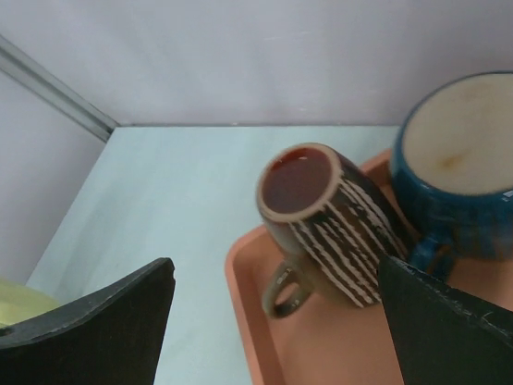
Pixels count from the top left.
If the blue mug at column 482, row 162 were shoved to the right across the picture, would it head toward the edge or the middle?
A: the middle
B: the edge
B
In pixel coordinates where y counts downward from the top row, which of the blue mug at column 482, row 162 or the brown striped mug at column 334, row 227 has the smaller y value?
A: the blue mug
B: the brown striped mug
A
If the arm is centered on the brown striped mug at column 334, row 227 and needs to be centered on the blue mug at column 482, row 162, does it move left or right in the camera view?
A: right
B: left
A
